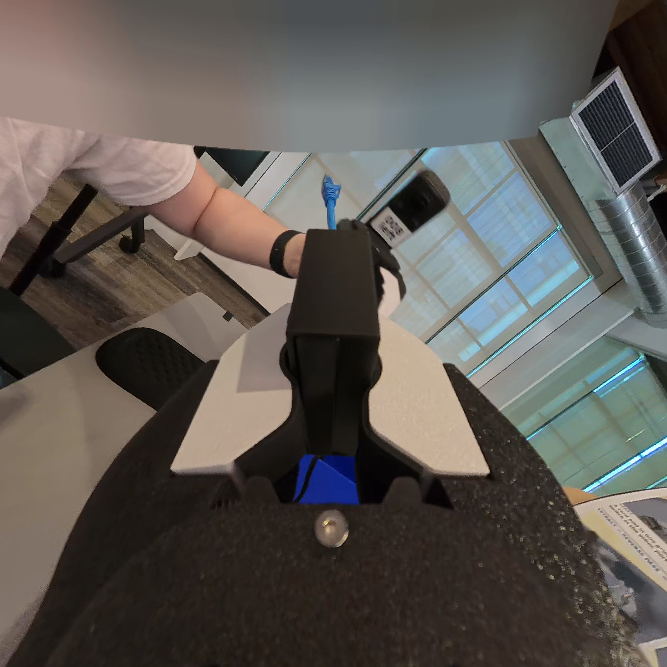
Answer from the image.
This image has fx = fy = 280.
> Compute the depth of the spot at 594,328 in camera coordinates. Reply in plain English.
The spot at 594,328 appears at a camera distance of 2946 mm.
> camera to the spot at 538,402 distance pls
Reply in plain English.
The range from the camera to the spot at 538,402 is 3214 mm.
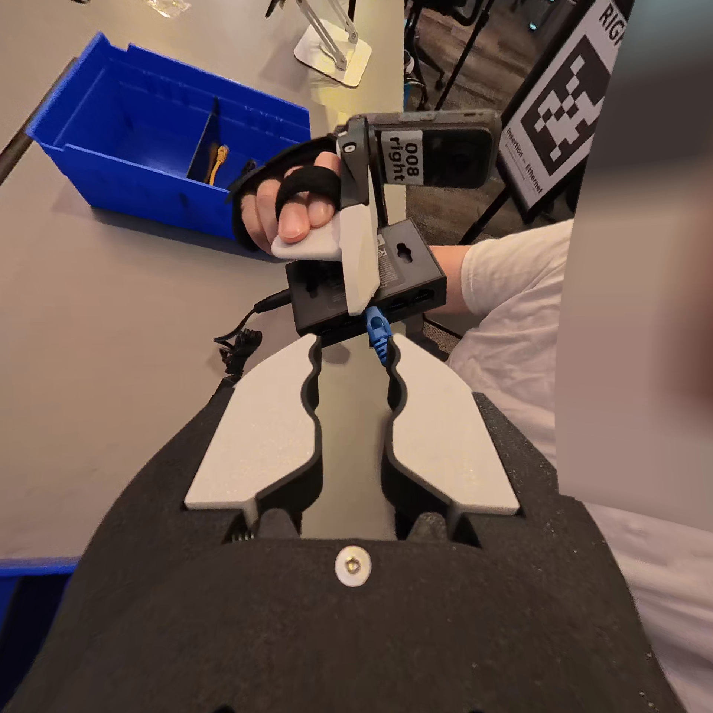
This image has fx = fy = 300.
> Compute the depth of the spot at 140,360 in camera coordinates. Reply in plain English.
The spot at 140,360 appears at a camera distance of 367 mm.
> camera to the spot at 434,20 distance pls
Reply in plain English.
The range from the camera to the spot at 434,20 is 2582 mm.
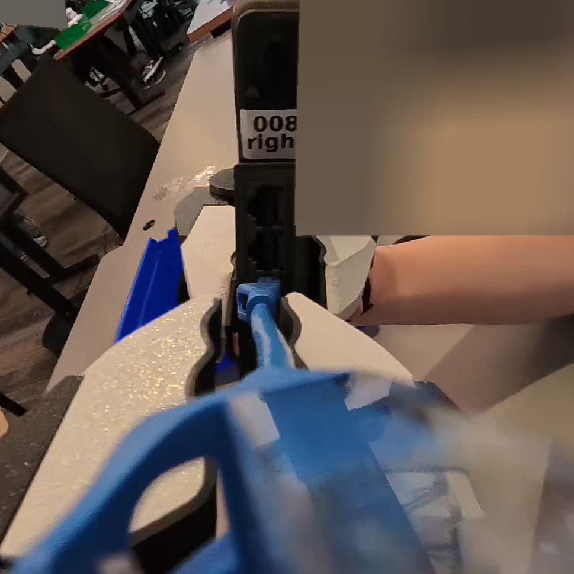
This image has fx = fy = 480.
> Compute the depth of the spot at 203,132 in camera coordinates. Reply in plain English.
The spot at 203,132 appears at a camera distance of 1284 mm.
> camera to the spot at 371,538 distance pls
Reply in plain English.
The range from the camera to the spot at 371,538 is 62 mm.
